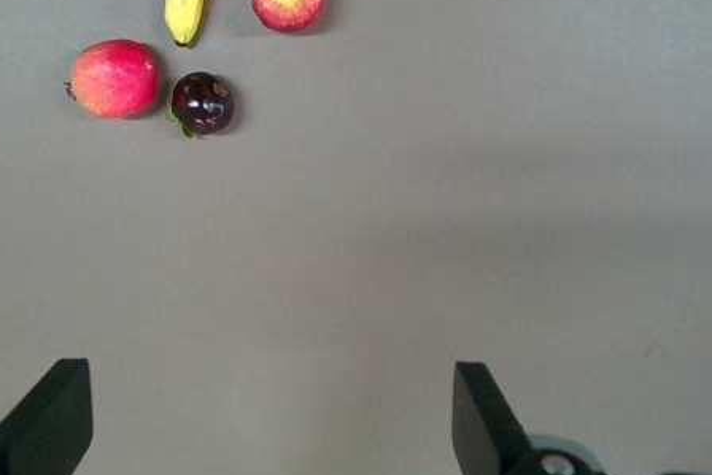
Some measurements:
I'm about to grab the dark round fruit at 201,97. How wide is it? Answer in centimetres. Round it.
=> Best guess: 6 centimetres.
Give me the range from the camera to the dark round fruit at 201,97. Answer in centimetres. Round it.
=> That's 58 centimetres.
